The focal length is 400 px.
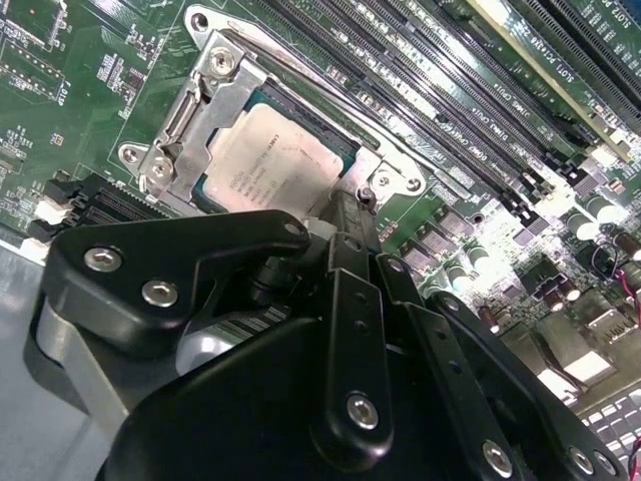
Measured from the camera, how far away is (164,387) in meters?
0.063

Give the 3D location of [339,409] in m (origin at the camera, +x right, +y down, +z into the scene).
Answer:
(0.003, 0.028, 0.064)

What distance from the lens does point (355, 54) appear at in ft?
0.432

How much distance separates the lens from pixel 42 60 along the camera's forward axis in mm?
136

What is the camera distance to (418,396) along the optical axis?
0.273 feet

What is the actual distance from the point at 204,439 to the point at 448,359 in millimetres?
55

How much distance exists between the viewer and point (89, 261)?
0.234 ft

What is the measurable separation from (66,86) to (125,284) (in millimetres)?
109

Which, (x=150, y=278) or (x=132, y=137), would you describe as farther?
(x=132, y=137)

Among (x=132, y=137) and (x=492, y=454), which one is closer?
(x=492, y=454)

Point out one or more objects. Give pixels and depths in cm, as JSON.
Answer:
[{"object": "cpu", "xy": [271, 161], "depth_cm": 14.5}]

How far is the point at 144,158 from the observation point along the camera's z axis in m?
0.150

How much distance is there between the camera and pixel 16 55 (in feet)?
0.445

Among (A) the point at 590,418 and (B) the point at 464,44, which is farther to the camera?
(A) the point at 590,418

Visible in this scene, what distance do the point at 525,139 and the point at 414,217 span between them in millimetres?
50

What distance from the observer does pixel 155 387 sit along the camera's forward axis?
0.225ft

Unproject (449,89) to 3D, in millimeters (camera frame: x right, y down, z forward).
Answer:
(45, -51, 137)

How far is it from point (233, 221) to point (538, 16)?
0.372 feet
